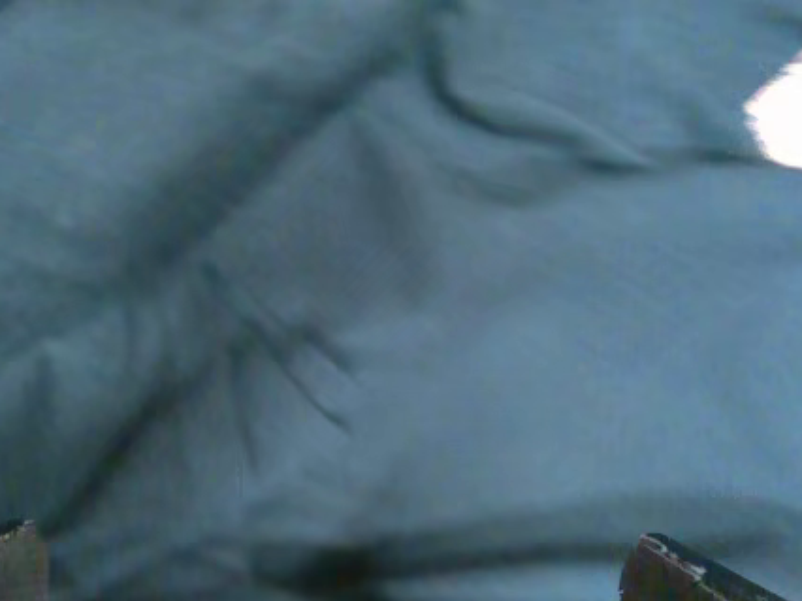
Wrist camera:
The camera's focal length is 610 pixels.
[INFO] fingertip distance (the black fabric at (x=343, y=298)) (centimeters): 11
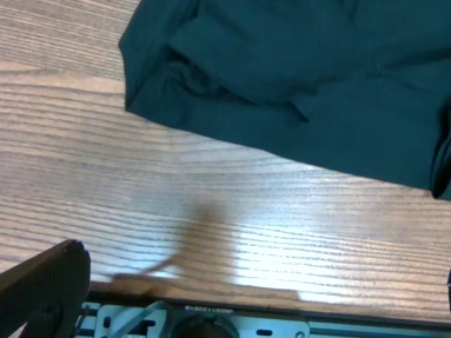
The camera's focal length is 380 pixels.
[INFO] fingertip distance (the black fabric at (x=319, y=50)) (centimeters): 30
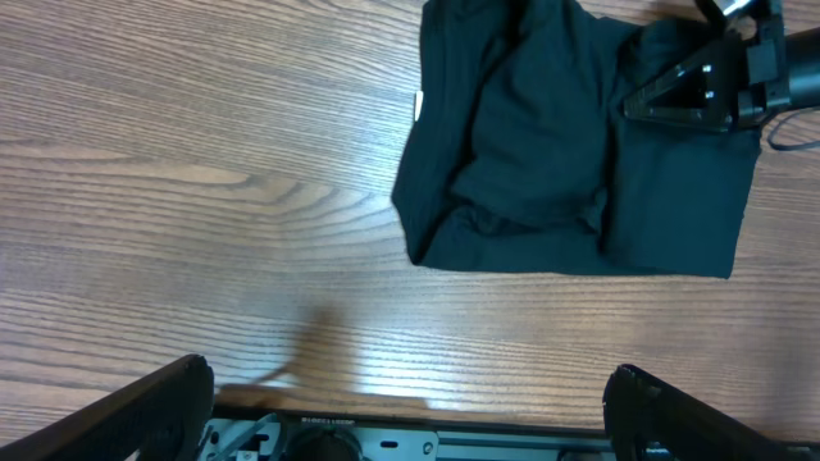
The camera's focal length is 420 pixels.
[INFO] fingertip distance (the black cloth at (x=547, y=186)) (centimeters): 31
